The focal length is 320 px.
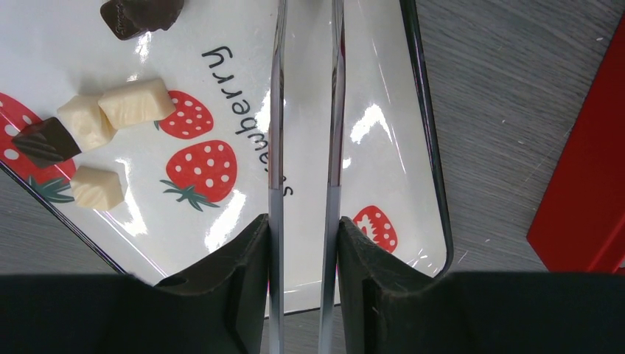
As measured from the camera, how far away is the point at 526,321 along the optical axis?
0.03 m

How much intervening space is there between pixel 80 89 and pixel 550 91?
0.28 metres

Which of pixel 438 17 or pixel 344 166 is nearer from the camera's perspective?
pixel 438 17

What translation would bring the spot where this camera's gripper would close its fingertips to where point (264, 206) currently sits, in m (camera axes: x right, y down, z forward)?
(-0.029, 0.001, 0.088)

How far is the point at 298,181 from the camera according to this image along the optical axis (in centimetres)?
22.3

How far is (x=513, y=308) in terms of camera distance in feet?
0.10

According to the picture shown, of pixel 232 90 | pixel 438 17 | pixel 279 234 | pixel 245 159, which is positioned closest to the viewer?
pixel 279 234

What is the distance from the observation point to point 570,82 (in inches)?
7.09

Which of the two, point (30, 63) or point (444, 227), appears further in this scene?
point (444, 227)

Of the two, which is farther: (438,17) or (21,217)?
(21,217)

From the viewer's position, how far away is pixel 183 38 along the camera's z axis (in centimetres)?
16.8

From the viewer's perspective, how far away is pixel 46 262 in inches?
11.32

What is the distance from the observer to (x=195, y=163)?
216 mm

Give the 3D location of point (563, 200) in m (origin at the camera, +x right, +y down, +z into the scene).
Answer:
(0.169, 0.013, 0.209)

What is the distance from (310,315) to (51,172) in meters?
0.26

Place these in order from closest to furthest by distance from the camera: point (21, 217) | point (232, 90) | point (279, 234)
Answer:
point (279, 234)
point (232, 90)
point (21, 217)

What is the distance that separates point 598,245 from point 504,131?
84 mm

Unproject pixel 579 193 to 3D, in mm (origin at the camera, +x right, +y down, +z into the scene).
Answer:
(168, 8, 196)

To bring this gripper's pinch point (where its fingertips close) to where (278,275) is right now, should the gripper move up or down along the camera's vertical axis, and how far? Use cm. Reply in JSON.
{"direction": "down", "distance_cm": 2.0}

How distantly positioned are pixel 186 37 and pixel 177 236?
0.515ft

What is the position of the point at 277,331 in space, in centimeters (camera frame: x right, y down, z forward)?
(-1.3, 6.2, 13.0)

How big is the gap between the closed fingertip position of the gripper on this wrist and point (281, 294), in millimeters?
35

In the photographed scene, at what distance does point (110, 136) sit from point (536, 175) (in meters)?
0.28

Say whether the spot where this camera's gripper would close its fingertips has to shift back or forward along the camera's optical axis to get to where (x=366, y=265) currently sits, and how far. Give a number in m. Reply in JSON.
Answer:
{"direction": "back", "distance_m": 0.064}

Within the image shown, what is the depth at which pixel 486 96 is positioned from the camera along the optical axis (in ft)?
0.61

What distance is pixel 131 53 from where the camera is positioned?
173 mm

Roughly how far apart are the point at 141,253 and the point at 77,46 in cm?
16.9
